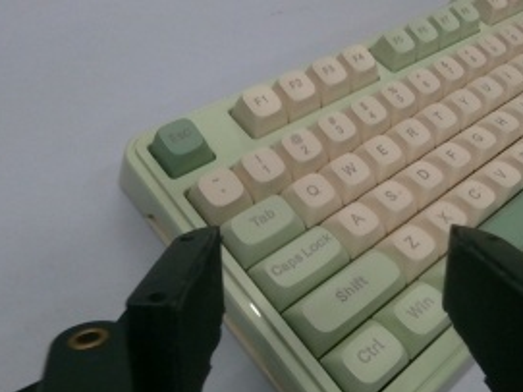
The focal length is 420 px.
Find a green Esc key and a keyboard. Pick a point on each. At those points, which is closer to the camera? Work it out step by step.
Green Esc key: pixel (178, 149), depth ≈ 15.4 cm
Keyboard: pixel (495, 120), depth ≈ 19.2 cm
Compare the depths: 15.4 < 19.2
Closer: green Esc key
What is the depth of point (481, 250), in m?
0.086
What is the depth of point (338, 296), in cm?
13.4
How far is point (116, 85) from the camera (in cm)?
22.9
